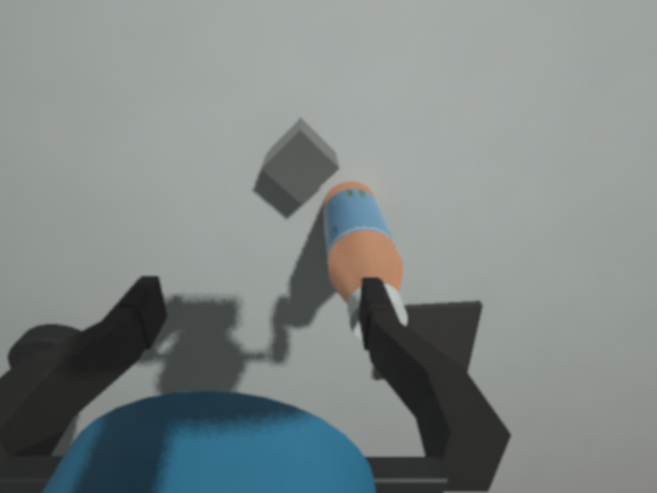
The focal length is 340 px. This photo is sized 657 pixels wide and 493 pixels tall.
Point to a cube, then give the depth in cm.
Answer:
(301, 161), 23.3 cm

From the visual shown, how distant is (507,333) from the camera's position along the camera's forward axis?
39.5 cm

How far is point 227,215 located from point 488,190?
22.6 cm

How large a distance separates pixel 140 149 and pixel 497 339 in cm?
40.1

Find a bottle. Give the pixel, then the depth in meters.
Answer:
(359, 247), 0.206 meters

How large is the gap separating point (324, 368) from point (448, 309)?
154 mm

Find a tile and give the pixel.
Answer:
[446, 328]

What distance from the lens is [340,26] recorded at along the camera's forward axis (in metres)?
0.221

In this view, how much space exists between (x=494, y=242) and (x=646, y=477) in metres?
0.536

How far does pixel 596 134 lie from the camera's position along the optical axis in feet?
0.906

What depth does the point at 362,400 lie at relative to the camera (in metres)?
0.446

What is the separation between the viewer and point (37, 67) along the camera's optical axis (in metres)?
0.222

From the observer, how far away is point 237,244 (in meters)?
0.313

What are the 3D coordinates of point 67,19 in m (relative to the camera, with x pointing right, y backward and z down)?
(-0.175, -0.208, -0.152)

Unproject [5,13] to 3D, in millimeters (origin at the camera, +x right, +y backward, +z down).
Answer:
(-215, -203, -154)

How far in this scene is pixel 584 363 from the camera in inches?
16.92

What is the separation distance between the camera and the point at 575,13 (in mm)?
227
